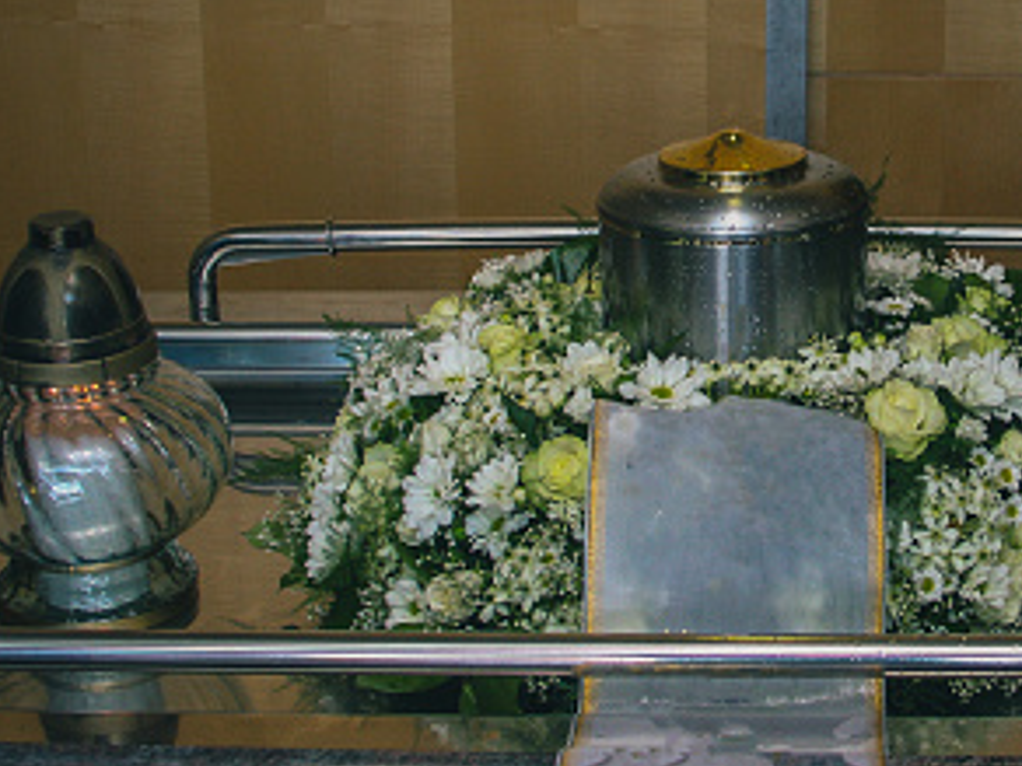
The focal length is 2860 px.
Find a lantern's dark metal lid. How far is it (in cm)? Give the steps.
Location: (68, 309)
Endpoints: (54, 211), (78, 383)
Span in the image = sqrt((78 - 54)^2 + (383 - 211)^2) = 174 px
True span ≈ 11.7 cm
Distance from the camera = focal length * true span / span in the image = 2860 * 11.7 / 174 = 192.3 cm
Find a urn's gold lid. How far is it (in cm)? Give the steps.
Location: (733, 159)
Endpoints: (659, 159), (806, 159)
Span in the image = 806 - 659 = 147 px
True span ≈ 10.4 cm
Distance from the camera = focal length * true span / span in the image = 2860 * 10.4 / 147 = 202.3 cm
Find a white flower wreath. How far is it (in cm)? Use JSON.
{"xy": [547, 355], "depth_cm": 206.3}
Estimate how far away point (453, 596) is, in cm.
191.9
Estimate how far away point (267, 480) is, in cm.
218.3
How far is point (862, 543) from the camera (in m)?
1.787
